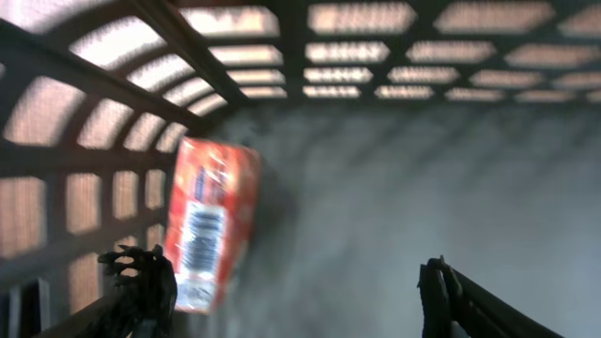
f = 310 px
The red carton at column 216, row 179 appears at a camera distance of 129 mm.
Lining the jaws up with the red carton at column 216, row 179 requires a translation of 35 mm left and 12 mm up.
